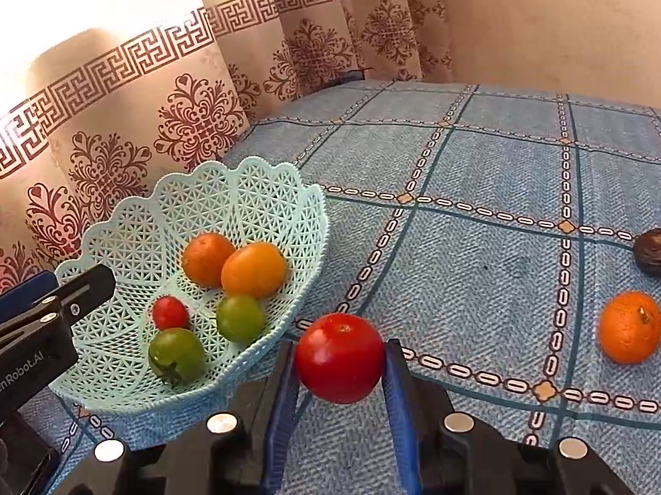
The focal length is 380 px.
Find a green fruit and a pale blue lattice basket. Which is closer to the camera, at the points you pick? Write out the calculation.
Green fruit: pixel (239, 314), depth ≈ 21.3 cm
Pale blue lattice basket: pixel (252, 202), depth ≈ 28.8 cm
Compare the depths: 21.3 < 28.8
Answer: green fruit
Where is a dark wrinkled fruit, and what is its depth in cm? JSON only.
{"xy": [660, 249], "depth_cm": 17.6}
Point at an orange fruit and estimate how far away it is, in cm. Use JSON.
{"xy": [629, 325], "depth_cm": 14.6}
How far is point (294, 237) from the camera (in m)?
0.258
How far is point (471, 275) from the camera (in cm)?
22.6
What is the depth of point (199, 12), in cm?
35.3
